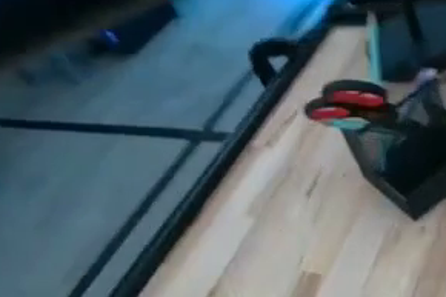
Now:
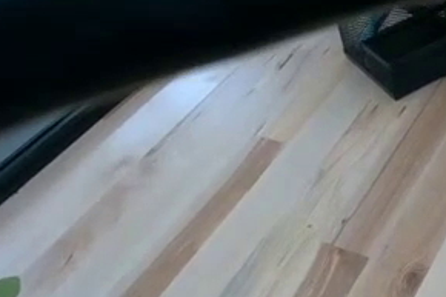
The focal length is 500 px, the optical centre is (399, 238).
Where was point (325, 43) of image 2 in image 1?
[342, 167]
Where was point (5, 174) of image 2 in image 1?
out of view
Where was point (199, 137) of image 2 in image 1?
[249, 276]
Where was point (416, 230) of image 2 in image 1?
out of view
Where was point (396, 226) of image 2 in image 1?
out of view
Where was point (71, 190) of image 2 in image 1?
out of view
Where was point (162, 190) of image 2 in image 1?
out of view
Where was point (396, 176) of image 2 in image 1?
out of view
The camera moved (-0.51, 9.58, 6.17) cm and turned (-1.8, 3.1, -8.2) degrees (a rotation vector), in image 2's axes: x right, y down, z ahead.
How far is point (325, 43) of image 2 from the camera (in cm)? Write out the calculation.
Match in image 1: (342, 167)
Lens distortion: small
Without the rotation = (342, 167) rotated by (1.8, -3.1, 8.2) degrees = (326, 141)
Disparity in y = 141 - 43 = 98 px
Pixels from centre = 141 - 238 = -97 px
Depth = (focal length · move down - pixels from centre · move ahead) / disparity = (500 · 9.58 - (-97) · 6.17) / 98 = (4790 - (-598.49)) / 98 = 5388.49 / 98 = 55.0 cm
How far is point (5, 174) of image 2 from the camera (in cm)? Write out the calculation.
Match in image 1: out of view, so can't triangulate
Depth by eye ≈ 46.0 cm
